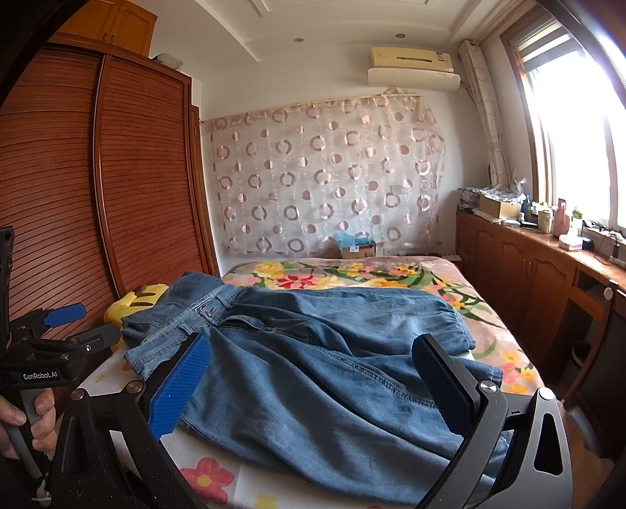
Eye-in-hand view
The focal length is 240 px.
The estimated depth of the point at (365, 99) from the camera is 1.89 metres.
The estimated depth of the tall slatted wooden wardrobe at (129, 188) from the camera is 0.92 metres.
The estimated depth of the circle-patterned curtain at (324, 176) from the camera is 2.17 metres.
